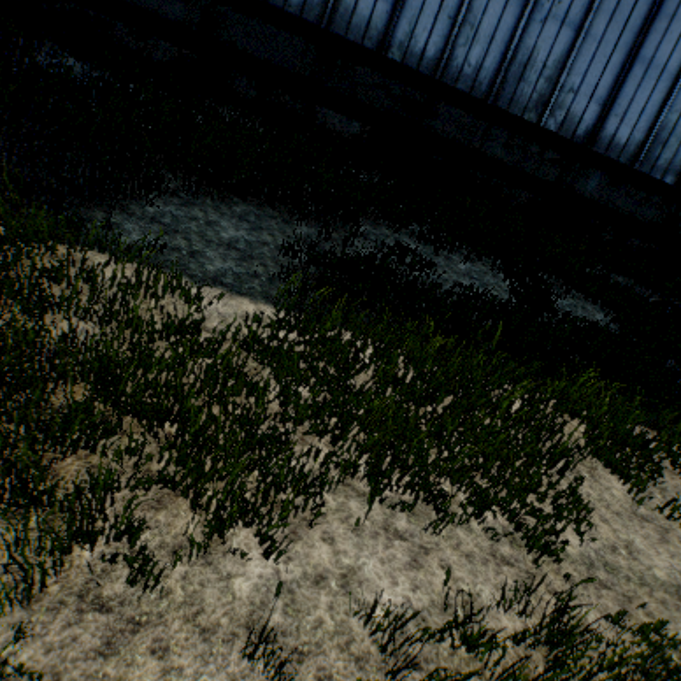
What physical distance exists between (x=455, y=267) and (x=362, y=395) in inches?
205

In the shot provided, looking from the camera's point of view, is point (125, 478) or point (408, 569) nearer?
point (125, 478)

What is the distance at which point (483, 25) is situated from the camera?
43.0 ft

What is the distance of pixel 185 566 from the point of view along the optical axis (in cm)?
370

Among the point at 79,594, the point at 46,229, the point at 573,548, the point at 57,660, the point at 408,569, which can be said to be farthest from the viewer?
the point at 46,229

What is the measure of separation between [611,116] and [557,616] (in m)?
13.7

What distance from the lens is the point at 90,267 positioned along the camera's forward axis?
5.98m

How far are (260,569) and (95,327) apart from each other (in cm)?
277

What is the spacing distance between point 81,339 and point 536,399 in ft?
16.0

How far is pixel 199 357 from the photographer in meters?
4.98

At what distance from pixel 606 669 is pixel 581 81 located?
13747 mm

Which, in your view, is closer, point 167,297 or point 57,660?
point 57,660

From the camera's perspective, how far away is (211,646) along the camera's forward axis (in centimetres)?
335

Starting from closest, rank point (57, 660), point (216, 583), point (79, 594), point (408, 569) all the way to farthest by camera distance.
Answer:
point (57, 660), point (79, 594), point (216, 583), point (408, 569)

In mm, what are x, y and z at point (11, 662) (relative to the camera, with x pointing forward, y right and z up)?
(2957, -1684, -1657)

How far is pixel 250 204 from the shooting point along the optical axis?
8874 millimetres

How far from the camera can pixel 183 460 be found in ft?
13.8

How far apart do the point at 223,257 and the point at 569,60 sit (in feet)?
36.0

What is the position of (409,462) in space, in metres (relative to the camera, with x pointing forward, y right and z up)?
(5.31, 0.67, -1.16)

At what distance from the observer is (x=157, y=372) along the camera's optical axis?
4.70m

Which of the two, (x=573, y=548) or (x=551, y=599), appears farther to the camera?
(x=573, y=548)

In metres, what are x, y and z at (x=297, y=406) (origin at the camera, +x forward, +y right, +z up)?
(5.05, -0.38, -0.59)

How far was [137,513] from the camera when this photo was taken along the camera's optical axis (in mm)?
3888
